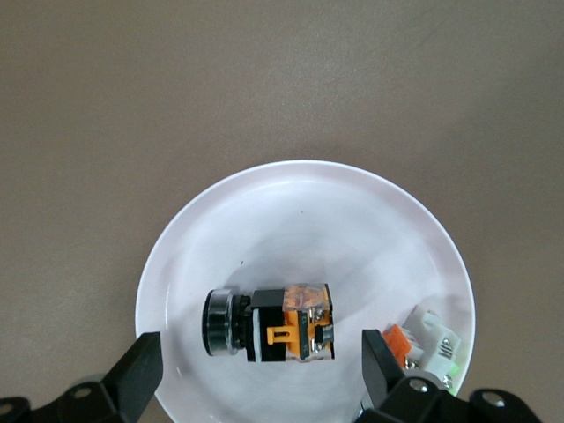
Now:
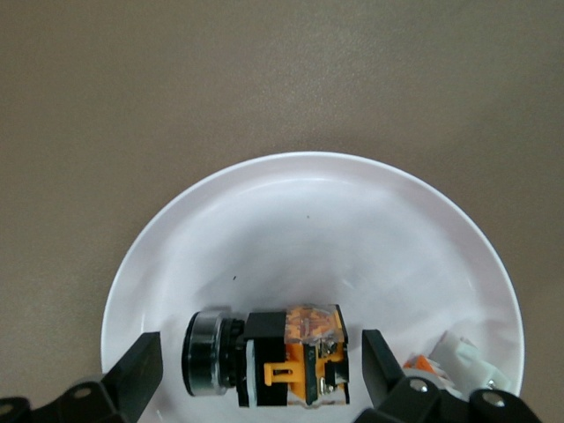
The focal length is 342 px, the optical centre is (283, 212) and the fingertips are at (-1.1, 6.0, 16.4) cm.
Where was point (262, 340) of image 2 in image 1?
[265, 308]
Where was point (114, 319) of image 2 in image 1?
[145, 296]
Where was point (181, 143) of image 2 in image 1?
[197, 152]
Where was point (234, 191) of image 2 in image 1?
[241, 192]
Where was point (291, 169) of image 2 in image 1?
[287, 174]
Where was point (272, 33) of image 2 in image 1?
[271, 62]
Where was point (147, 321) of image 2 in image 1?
[171, 298]
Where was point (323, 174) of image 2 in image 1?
[314, 177]
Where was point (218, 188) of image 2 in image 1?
[228, 190]
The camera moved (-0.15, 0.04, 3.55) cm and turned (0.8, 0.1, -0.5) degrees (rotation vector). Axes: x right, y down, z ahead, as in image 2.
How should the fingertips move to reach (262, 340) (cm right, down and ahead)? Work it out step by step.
Same point in image 1: (265, 308)
Lens distortion: small
Corrected for the turn = (265, 308) rotated by (-0.8, -0.1, 0.5) degrees = (263, 313)
Parallax in y = 313 - 340 = -27 px
Pixels from centre = 313 - 212 = 101 px
Depth = (focal length * move down - pixels from centre * move ahead) / parallax = (342 * 0.04 - 101 * 3.55) / (-27) = (13.68 - 358.55) / (-27) = -344.87 / (-27) = 12.8 cm
Right of the camera = (x - centre x) * depth / focal length = (262 - 283) * 12.8 / 342 = -0.8 cm
Down from the camera = (y - centre y) * depth / focal length = (340 - 212) * 12.8 / 342 = 4.8 cm
From the fingertips = (right, down, depth) - fingertips = (-0.8, 4.8, 12.8) - (-1.1, 6.0, 16.4) = (0.3, -1.2, -3.6) cm
Would closing now pinch that exact spot? maybe
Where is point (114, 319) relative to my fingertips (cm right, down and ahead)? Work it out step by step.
Same point in image 1: (145, 296)
Lens distortion: small
Corrected for the turn = (145, 296) rotated by (-0.8, -0.1, 0.5) degrees = (143, 300)
Parallax in x = 143 - 114 = 29 px
Pixels from centre = 143 - 283 = -140 px
Depth = (focal length * move right - pixels from centre * move ahead) / parallax = (342 * (-0.15) - (-140) * 3.55) / 29 = (-51.3 - (-497)) / 29 = 445.7 / 29 = 15.4 cm
Right of the camera = (x - centre x) * depth / focal length = (114 - 283) * 15.4 / 342 = -7.6 cm
Down from the camera = (y - centre y) * depth / focal length = (319 - 212) * 15.4 / 342 = 4.8 cm
From the fingertips = (right, down, depth) - fingertips = (-7.6, 4.8, 15.4) - (-1.1, 6.0, 16.4) = (-6.5, -1.2, -1.0) cm
Would closing now pinch that exact spot? no
